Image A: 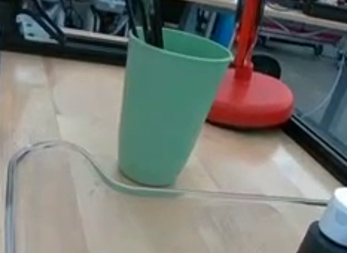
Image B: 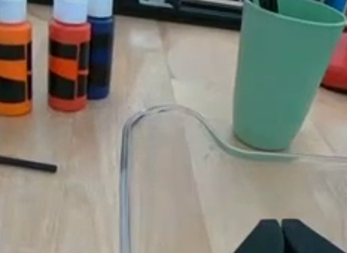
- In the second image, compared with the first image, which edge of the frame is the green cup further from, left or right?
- Left
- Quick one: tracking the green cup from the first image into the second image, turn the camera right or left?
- Right
